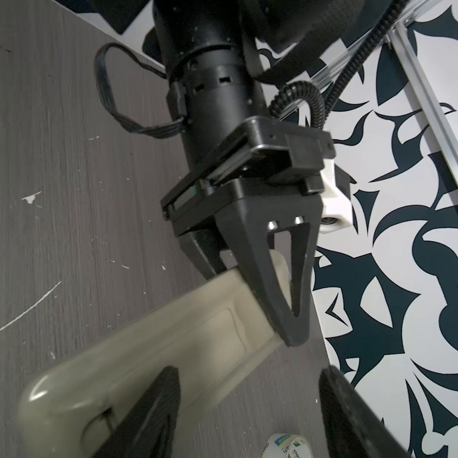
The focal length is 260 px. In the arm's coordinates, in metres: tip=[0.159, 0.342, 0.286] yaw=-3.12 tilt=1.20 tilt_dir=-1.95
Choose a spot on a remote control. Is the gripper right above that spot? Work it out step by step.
Remote control: at (179, 348)
Spot straight below the gripper: (209, 382)
Error right in the picture ≈ -0.015 m
Error up in the picture ≈ 0.011 m
Picture right, in the arm's axes = (cos(yaw), sin(yaw)) = (cos(-3.12), sin(-3.12)) = (-1.000, -0.022)
Picture up, in the arm's axes = (-sin(yaw), cos(yaw)) = (0.022, -1.000)
Move = error right × picture right + error up × picture up = -0.015 × (-1.000, -0.022) + 0.011 × (0.022, -1.000) = (0.015, -0.011) m
Target = tip + move = (0.159, 0.342) + (0.015, -0.011) = (0.174, 0.331) m
Distance to move = √(0.015² + (-0.011)²) = 0.019 m
Lined up (within 0.02 m)? 0.019 < 0.02, so yes
